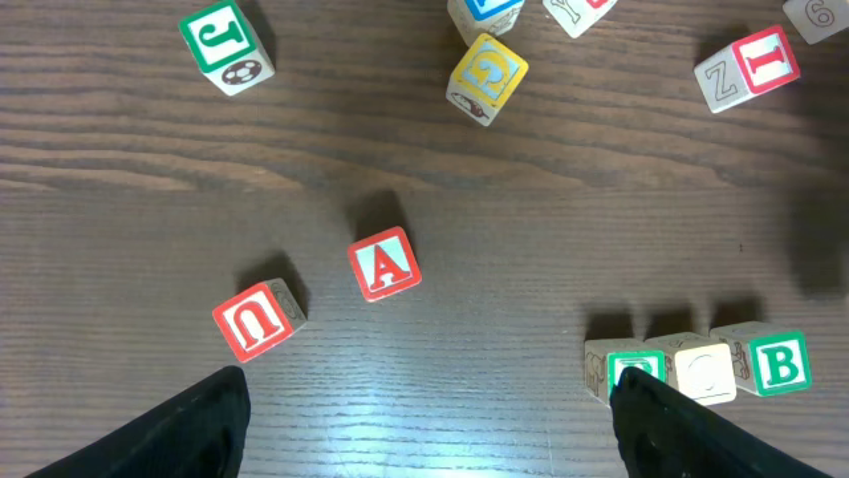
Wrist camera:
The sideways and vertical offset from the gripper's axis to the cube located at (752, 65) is 17 centimetres right and 6 centimetres up.
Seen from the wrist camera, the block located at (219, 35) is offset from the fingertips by 10 centimetres left.
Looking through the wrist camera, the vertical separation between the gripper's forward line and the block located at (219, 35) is 7 centimetres up.
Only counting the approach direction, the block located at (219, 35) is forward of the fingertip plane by 16 centimetres.
